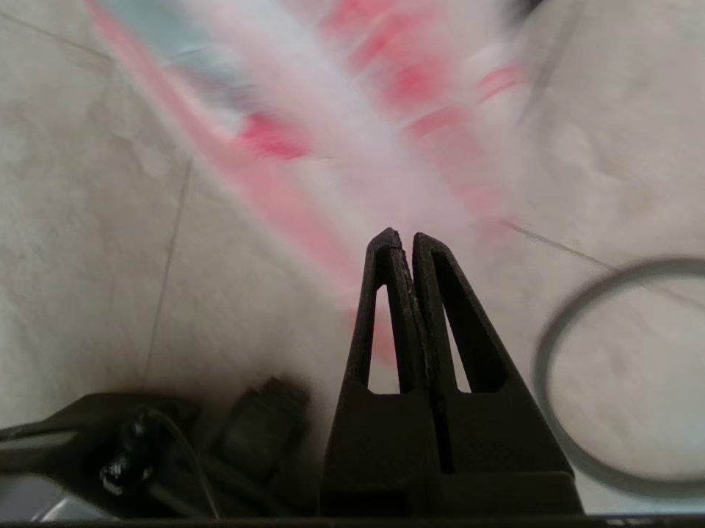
**Quick one: the spot at 609,147 or the spot at 92,368, which is farther out from the camera?**
The spot at 92,368 lies farther out.

**Depth reading at the spot at 192,416?**
Roughly 22.2 in from the viewpoint.

**Estimate how far the spot at 87,190 lies from the spot at 316,287 in the physical scene.**
The distance is about 11.7 in.

**Please tell me the depth of the spot at 316,287 as seen from the camera.**
Its depth is about 20.4 in.

**Looking at this photo, what's the depth of the spot at 93,87?**
It's 20.6 in away.

**So how far away from us is the spot at 87,190 in this picture?**
I'd estimate 22.3 in.

**how far away is the spot at 133,216 from the camera in this shot**
Roughly 22.0 in.

